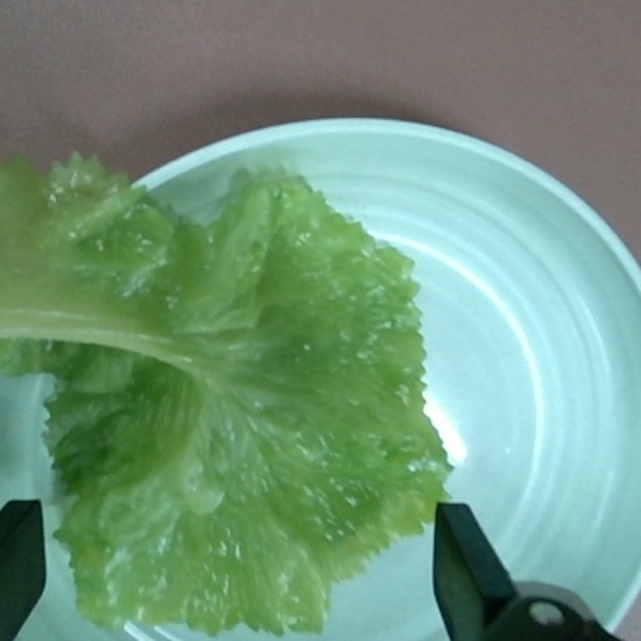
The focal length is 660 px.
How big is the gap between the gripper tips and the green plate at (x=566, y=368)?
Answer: 112 mm.
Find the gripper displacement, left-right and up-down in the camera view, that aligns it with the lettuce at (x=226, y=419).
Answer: Left by 3 mm, up by 30 mm.
